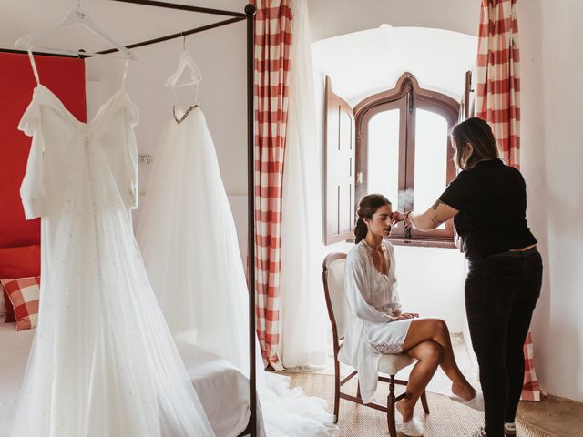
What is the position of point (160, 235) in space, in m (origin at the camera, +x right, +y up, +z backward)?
(-0.65, -0.08, -2.61)

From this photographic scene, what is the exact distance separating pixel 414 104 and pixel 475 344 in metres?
2.98

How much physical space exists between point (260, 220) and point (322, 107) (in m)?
1.14

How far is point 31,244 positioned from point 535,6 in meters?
3.47

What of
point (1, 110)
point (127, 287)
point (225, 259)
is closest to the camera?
point (127, 287)

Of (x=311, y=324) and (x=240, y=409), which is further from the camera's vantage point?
(x=311, y=324)

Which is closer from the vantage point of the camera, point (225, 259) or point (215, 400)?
point (215, 400)

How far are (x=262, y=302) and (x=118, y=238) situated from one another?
1845 mm

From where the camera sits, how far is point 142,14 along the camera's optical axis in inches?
150

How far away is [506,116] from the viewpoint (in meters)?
3.06

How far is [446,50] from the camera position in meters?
3.86

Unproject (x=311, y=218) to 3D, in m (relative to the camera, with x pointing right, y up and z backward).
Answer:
(0.14, 0.00, -3.71)

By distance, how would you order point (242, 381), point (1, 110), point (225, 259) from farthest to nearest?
point (1, 110) > point (225, 259) > point (242, 381)

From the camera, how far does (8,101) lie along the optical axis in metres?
3.40

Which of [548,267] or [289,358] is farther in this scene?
[289,358]

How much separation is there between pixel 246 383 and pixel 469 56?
294 centimetres

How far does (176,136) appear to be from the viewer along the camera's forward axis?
8.83ft

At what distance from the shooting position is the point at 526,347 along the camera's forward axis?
3.03 metres

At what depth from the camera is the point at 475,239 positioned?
7.61ft

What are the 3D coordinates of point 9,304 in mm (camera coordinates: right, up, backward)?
(-1590, -486, -2965)

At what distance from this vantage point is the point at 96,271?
71.1 inches

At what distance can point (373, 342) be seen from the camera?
2.64 metres

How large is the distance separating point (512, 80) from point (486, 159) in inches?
39.2
